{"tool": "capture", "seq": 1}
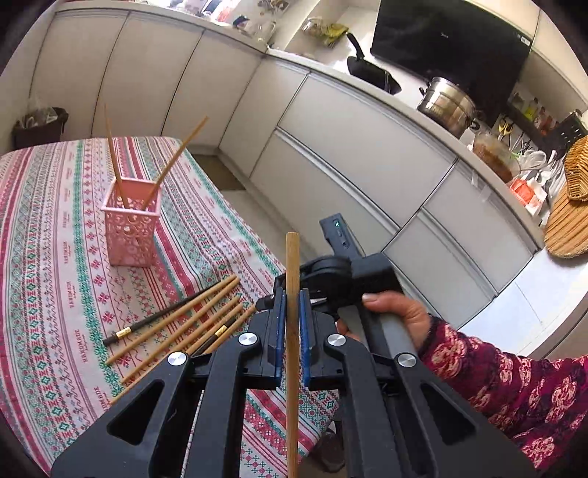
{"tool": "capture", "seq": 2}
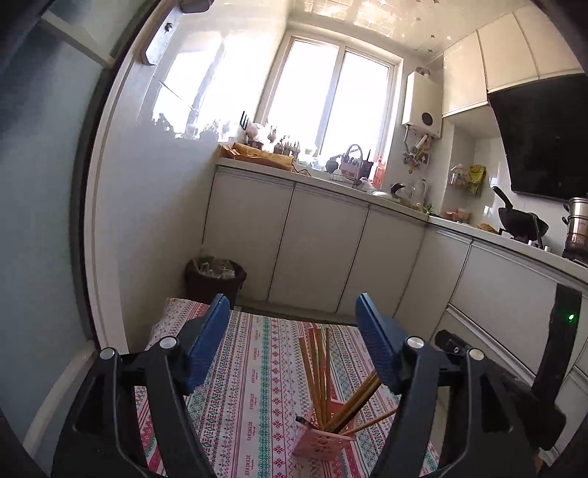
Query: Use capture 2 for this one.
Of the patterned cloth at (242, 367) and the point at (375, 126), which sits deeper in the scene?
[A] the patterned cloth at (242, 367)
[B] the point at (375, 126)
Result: B
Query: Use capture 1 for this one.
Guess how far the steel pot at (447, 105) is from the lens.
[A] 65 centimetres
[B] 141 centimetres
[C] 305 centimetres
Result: A
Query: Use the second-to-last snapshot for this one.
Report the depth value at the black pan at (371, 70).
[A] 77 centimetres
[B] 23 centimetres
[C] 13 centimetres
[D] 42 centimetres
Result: A
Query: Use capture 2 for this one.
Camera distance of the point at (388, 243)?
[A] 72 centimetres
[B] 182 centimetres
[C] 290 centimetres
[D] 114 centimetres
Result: D
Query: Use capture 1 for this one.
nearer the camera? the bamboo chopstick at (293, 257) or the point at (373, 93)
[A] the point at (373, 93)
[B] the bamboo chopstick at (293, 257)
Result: B
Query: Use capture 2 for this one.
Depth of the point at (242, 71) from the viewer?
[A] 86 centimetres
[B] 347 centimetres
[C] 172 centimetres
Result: A
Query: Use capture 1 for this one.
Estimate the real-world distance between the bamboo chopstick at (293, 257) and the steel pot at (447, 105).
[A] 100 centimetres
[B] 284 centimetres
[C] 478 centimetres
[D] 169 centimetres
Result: A
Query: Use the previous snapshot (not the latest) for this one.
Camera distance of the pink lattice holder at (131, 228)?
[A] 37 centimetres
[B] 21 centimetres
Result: B
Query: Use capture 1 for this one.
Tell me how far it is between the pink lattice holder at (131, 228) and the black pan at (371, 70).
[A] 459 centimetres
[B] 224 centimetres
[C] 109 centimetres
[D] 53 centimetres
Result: C
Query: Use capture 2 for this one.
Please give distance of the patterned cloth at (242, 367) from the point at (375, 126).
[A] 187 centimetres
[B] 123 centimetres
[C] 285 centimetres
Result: A
